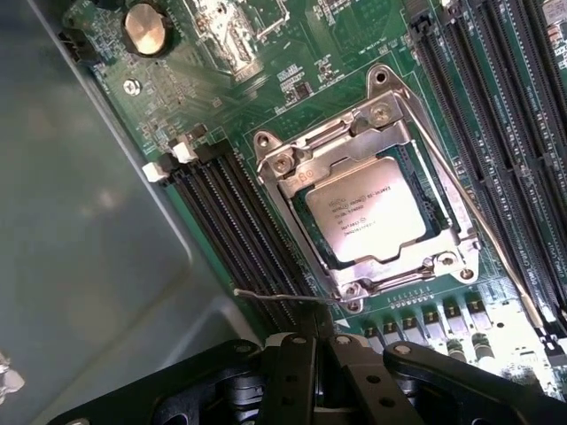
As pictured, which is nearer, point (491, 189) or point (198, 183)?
point (491, 189)

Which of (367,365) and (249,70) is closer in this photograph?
(367,365)

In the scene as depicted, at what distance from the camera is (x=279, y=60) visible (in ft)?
0.471

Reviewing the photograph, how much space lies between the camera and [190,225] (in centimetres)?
18.6

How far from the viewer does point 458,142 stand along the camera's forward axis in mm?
134

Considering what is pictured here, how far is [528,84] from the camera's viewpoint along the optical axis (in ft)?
0.396

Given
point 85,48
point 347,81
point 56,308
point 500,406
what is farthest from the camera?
point 85,48

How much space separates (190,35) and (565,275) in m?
0.187

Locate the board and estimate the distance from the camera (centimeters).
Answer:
(267, 97), 15.1 centimeters

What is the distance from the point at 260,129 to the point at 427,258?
0.307ft

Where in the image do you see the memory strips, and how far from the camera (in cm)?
[239,222], 17.3 cm

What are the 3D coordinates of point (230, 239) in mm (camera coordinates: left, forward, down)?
(27, 179, 12)

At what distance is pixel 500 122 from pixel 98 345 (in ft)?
0.555

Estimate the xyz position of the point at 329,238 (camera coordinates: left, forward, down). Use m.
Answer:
(-0.021, 0.159, 0.010)

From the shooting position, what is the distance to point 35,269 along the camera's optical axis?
4.63 inches

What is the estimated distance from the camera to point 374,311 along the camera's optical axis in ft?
0.579

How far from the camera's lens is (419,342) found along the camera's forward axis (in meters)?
0.170

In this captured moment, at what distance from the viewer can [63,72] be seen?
15.8 centimetres

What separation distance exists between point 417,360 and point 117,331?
0.359 ft
